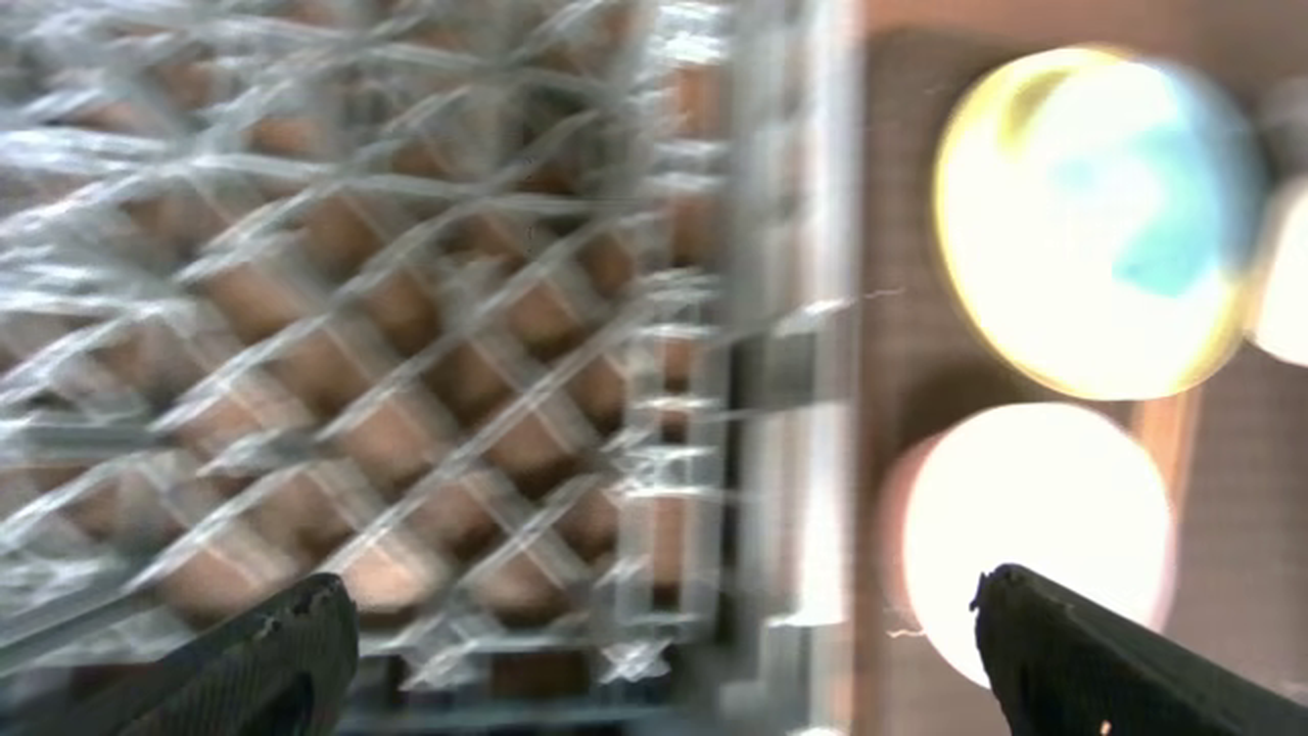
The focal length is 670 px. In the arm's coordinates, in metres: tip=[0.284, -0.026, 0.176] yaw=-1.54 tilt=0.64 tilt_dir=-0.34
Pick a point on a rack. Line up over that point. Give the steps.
Rack: at (411, 307)
Going straight down, the gripper lands at: (535, 508)
Gap right in the image ≈ -0.054 m
Gap up in the image ≈ 0.082 m
Image right, in the arm's axes = (cos(yaw), sin(yaw)) = (cos(-1.54), sin(-1.54)) = (0.031, -1.000)
Image up, in the arm's axes = (-sin(yaw), cos(yaw)) = (1.000, 0.031)
Move = gap right * image right + gap up * image up = -0.054 * (0.031, -1.000) + 0.082 * (1.000, 0.031) = (0.080, 0.057) m
New position = tip + move = (0.284, -0.026) + (0.080, 0.057) = (0.364, 0.031) m
Distance to move = sqrt(0.080^2 + 0.057^2) = 0.098 m
Already lined up (within 0.02 m)? 0.098 >= 0.02, so no
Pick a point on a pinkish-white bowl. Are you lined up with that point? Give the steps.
Pinkish-white bowl: at (1033, 534)
Going straight down, the gripper lands at: (535, 508)
Gap right in the image ≈ 0.208 m
Gap up in the image ≈ -0.008 m
Image right, in the arm's axes = (cos(yaw), sin(yaw)) = (cos(-1.54), sin(-1.54)) = (0.031, -1.000)
Image up, in the arm's axes = (-sin(yaw), cos(yaw)) = (1.000, 0.031)
Move = gap right * image right + gap up * image up = 0.208 * (0.031, -1.000) + (-0.008) * (1.000, 0.031) = (-0.002, -0.208) m
New position = tip + move = (0.284, -0.026) + (-0.002, -0.208) = (0.282, -0.234) m
Distance to move = sqrt((-0.002)^2 + (-0.208)^2) = 0.208 m
Lined up (within 0.02 m)? 0.208 >= 0.02, so no
